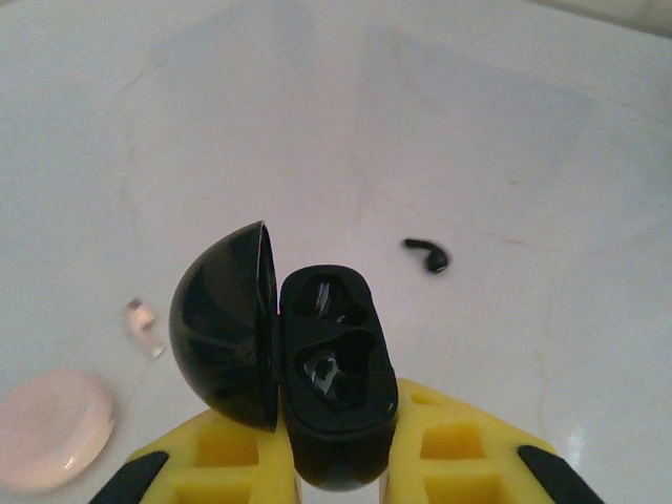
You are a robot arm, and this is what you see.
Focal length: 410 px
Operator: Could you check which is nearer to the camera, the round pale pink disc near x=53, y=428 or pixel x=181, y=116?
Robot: round pale pink disc near x=53, y=428
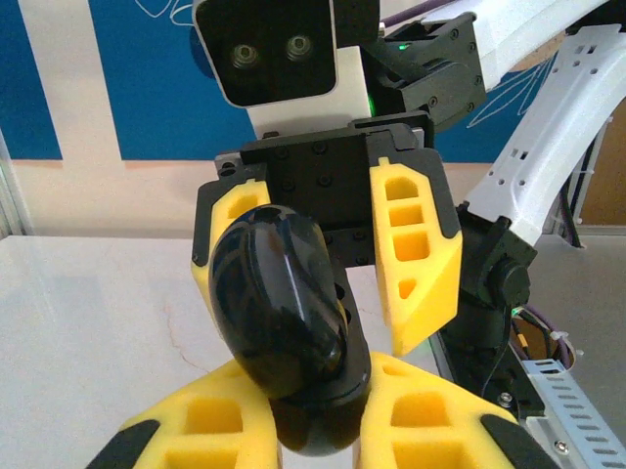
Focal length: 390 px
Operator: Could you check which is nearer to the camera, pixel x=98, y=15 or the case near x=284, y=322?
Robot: case near x=284, y=322
